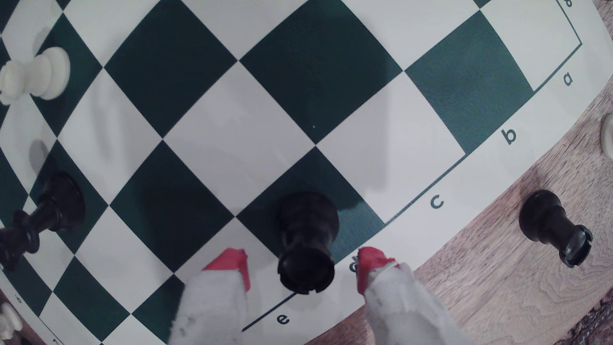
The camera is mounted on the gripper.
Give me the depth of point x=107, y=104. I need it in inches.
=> I'd say 4.7 inches.
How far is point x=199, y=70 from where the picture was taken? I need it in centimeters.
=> Close to 11.9 centimeters.
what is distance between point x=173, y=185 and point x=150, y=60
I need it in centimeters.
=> My estimate is 4.5 centimeters.
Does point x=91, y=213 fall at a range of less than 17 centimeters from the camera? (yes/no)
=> yes
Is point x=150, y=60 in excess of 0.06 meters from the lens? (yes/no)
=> yes
